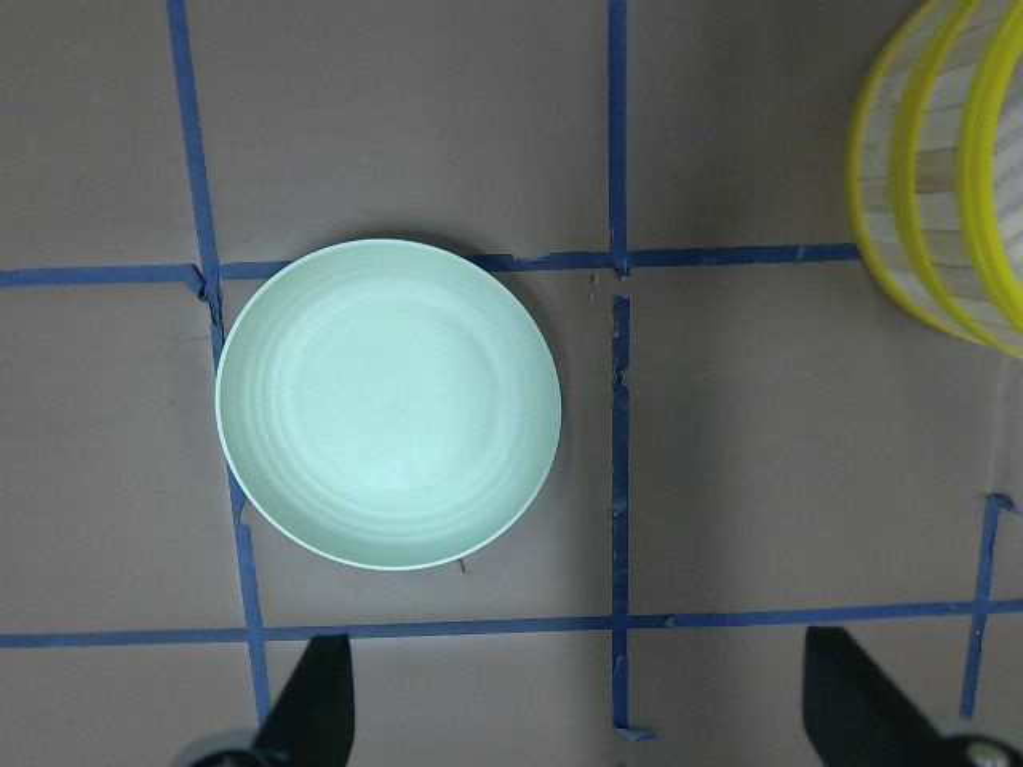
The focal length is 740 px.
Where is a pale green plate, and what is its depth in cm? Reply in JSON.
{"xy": [389, 395], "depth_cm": 44.9}
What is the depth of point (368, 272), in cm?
42.6
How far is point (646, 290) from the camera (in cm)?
44.2
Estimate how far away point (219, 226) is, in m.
0.430
